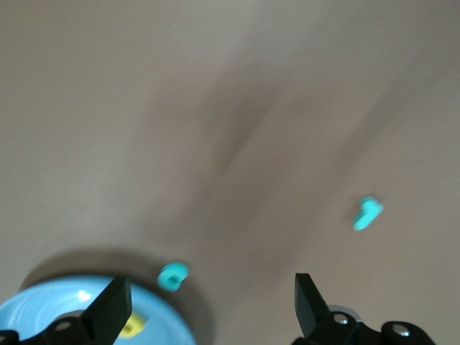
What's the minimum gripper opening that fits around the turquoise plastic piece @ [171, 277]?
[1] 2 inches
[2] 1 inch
[2]
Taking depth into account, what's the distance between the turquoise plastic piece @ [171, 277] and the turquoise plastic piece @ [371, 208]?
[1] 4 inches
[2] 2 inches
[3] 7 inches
[3]
